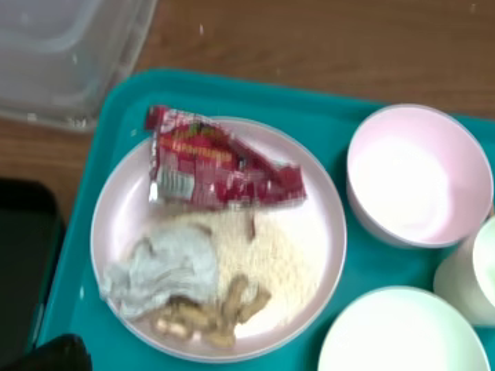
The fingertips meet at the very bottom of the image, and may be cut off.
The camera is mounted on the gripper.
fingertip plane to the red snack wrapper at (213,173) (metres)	0.250
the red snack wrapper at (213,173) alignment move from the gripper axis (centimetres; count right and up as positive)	(-7.1, -6.2)
